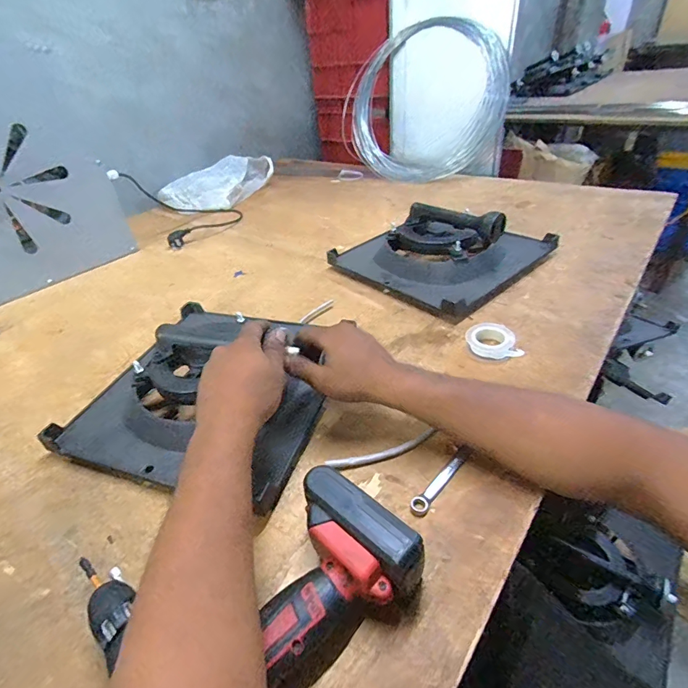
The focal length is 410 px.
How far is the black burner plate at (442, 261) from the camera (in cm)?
73.3
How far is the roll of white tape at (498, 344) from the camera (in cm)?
55.2
